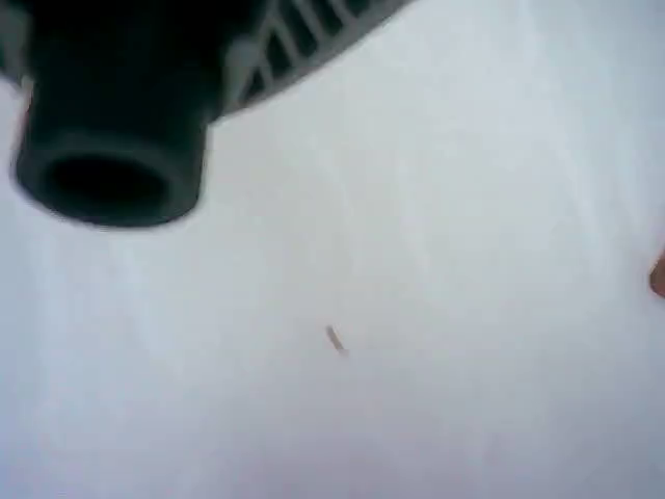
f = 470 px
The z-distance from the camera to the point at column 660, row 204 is 20.7 cm.
